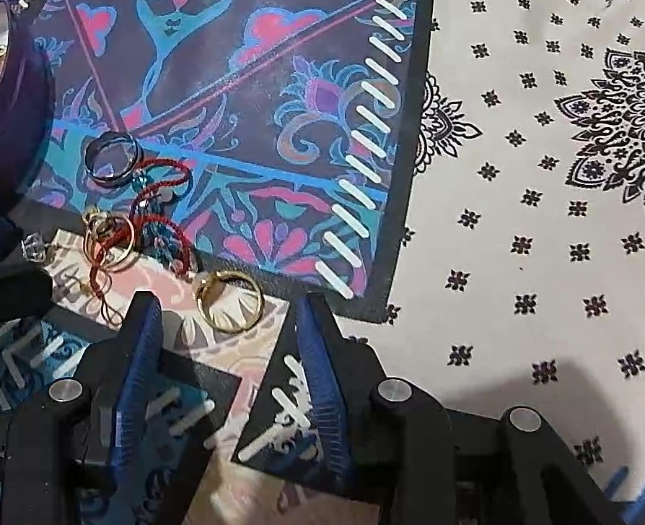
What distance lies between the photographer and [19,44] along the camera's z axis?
13.4 cm

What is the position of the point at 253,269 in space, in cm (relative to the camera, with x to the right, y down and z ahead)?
(-2.1, 0.2, 13.6)

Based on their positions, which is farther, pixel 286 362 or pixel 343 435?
pixel 286 362

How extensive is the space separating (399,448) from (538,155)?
0.114 m

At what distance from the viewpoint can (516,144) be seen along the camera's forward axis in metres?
0.146

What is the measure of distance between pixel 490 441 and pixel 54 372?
120mm

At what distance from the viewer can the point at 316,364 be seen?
102mm

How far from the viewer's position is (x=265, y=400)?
0.400ft

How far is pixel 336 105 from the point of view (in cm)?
15.5

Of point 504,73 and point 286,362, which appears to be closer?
point 286,362

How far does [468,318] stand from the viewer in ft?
0.395

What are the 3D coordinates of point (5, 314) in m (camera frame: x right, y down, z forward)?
(-0.092, 0.019, 0.108)

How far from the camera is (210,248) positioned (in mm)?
138

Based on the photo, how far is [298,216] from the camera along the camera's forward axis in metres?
0.143

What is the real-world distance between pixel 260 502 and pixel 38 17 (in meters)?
0.246

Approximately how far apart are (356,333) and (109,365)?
0.070 m

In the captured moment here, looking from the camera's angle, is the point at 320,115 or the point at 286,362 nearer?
the point at 286,362
